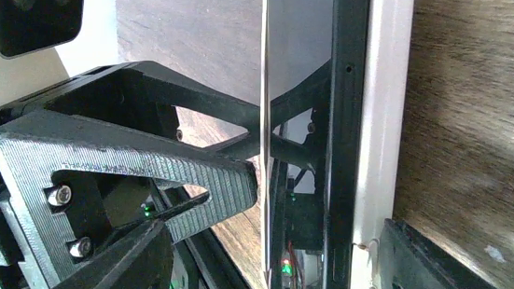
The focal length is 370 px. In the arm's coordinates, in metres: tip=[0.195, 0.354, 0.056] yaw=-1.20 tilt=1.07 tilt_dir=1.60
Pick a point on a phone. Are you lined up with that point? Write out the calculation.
Phone: pixel (346, 111)
Going straight down, the gripper lands at: (312, 231)
Offset right in the image ≈ 0.012 m
Offset up in the image ≈ 0.035 m
Image right, in the arm's axes = (cos(yaw), sin(yaw)) = (cos(-1.20), sin(-1.20)) = (0.362, -0.932)
Image up, in the arm's axes = (-sin(yaw), cos(yaw)) = (0.932, 0.362)
Move = offset right · image right + offset up · image up = 0.012 · (0.362, -0.932) + 0.035 · (0.932, 0.362) = (0.037, 0.001) m
New position = tip + move = (0.195, 0.354) + (0.037, 0.001) = (0.232, 0.355) m
Distance to move = √(0.037² + 0.001²) = 0.037 m
Lined up (within 0.02 m)? 0.037 ≥ 0.02, so no
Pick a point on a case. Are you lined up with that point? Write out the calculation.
Case: pixel (391, 64)
Going straight down, the gripper lands at: (312, 231)
Offset right in the image ≈ 0.018 m
Offset up in the image ≈ 0.046 m
Image right, in the arm's axes = (cos(yaw), sin(yaw)) = (cos(-1.20), sin(-1.20)) = (0.362, -0.932)
Image up, in the arm's axes = (-sin(yaw), cos(yaw)) = (0.932, 0.362)
Move = offset right · image right + offset up · image up = 0.018 · (0.362, -0.932) + 0.046 · (0.932, 0.362) = (0.049, 0.000) m
New position = tip + move = (0.195, 0.354) + (0.049, 0.000) = (0.244, 0.354) m
Distance to move = √(0.049² + 0.000²) = 0.049 m
Lined up (within 0.02 m)? 0.049 ≥ 0.02, so no
